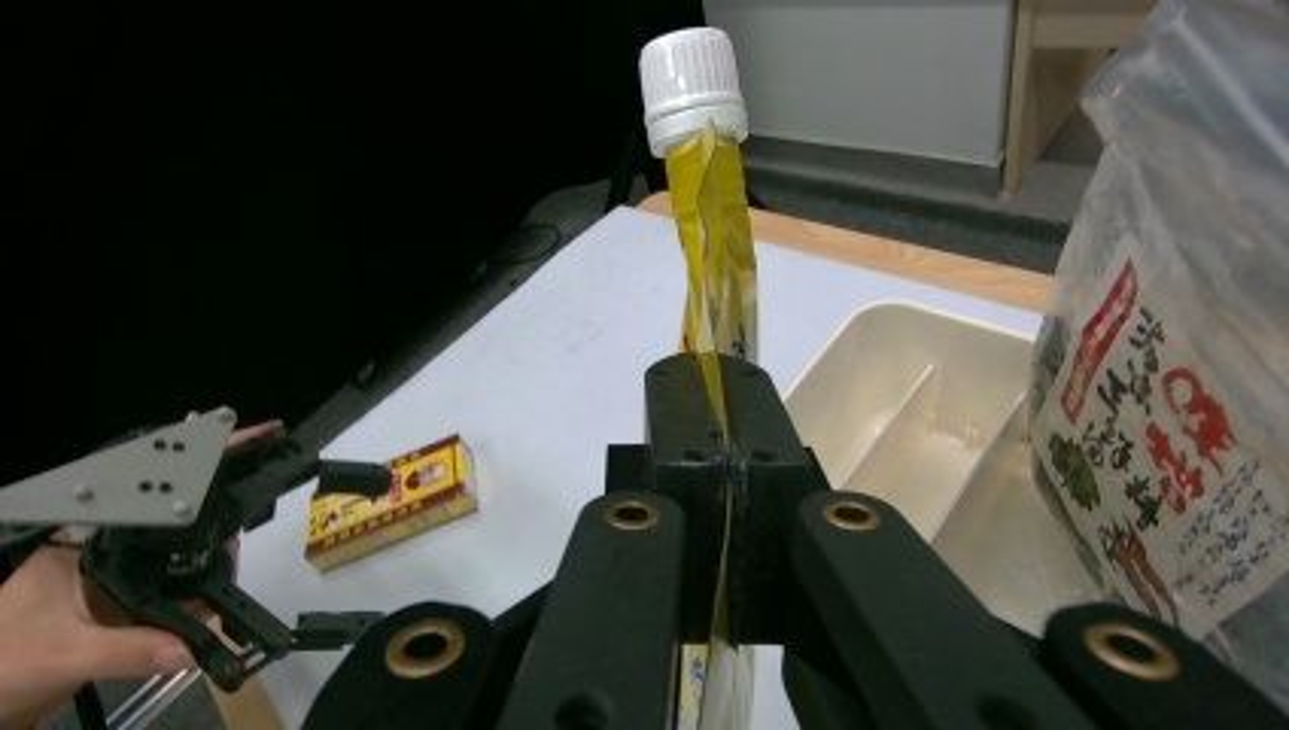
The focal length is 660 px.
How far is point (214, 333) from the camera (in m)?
1.287
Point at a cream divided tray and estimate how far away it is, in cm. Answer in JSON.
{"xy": [956, 378], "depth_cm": 36.0}
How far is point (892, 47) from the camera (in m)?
1.395
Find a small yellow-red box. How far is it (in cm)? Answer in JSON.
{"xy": [360, 524], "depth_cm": 45.6}
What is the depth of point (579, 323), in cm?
58.1
